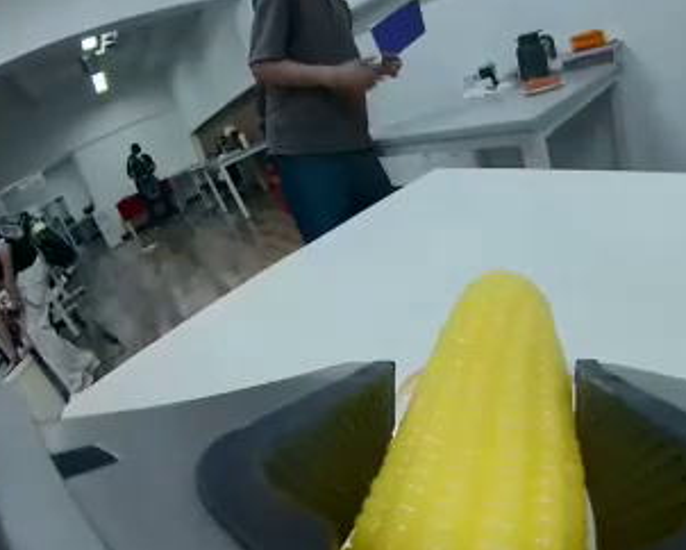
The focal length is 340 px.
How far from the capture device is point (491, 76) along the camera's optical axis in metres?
1.32

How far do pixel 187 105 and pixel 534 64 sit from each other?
6608 millimetres

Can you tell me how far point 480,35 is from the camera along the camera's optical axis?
4.738 ft

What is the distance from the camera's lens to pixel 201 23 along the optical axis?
3961mm

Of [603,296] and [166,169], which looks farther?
[166,169]

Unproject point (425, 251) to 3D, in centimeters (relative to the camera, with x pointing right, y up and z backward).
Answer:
(9.0, 2.5, -37.7)

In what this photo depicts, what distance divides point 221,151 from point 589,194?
464.0cm

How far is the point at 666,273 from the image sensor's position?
0.19m

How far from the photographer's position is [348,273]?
0.41 metres

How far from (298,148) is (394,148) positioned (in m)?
0.33

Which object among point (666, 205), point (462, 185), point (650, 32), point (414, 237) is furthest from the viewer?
point (650, 32)

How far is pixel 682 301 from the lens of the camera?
0.550 feet

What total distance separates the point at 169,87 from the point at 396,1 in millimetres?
6383

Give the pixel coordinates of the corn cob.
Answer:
[478,498]

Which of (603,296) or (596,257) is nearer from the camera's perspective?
(603,296)

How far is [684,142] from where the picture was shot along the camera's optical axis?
931 mm

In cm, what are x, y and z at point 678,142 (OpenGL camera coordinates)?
(147.4, 54.9, -95.9)

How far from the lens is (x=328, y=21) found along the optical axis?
90.2 centimetres
